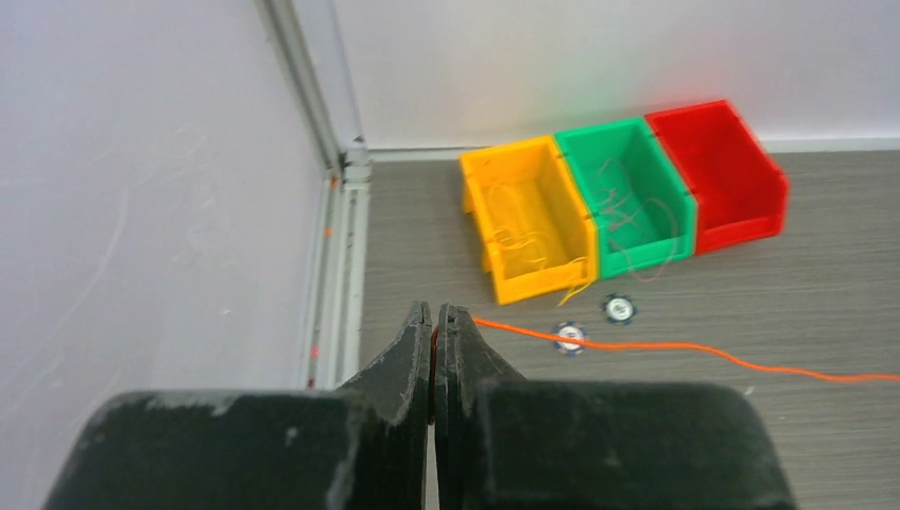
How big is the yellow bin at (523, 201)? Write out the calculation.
Actual span ≈ 18.4 cm
Edges: (510, 144), (547, 291)
Span in the image = √((547 − 510)² + (291 − 144)²) = 152 px
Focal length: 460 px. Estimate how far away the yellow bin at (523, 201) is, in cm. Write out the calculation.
Distance from the camera = focal length × actual span ÷ span in the image = 460 × 18.4 ÷ 152 = 55.7 cm
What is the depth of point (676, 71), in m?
0.564
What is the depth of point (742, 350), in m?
0.519
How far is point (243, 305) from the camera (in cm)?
39.8
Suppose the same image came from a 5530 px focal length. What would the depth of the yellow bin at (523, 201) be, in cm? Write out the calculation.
Distance from the camera = focal length × actual span ÷ span in the image = 5530 × 18.4 ÷ 152 = 669.4 cm
